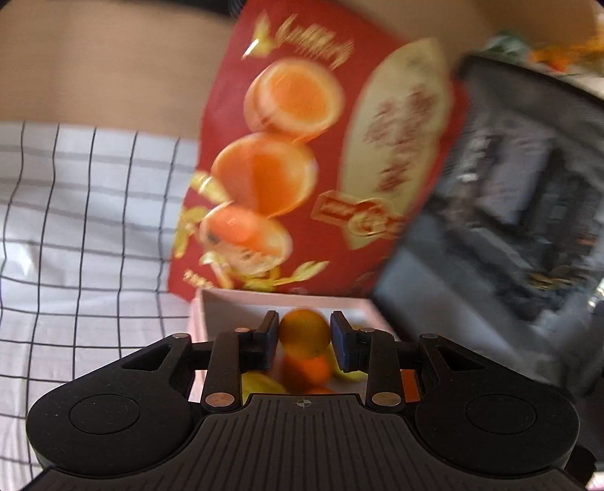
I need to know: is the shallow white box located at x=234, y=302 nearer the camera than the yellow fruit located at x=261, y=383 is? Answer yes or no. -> No.
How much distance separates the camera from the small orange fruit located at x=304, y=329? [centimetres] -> 13.3 centimetres.
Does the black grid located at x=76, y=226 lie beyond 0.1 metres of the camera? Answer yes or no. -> Yes.
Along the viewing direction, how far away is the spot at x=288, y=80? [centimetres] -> 20.5 centimetres.
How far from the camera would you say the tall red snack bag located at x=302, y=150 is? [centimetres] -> 23.3 centimetres.
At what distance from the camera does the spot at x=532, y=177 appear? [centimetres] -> 22.9 centimetres.
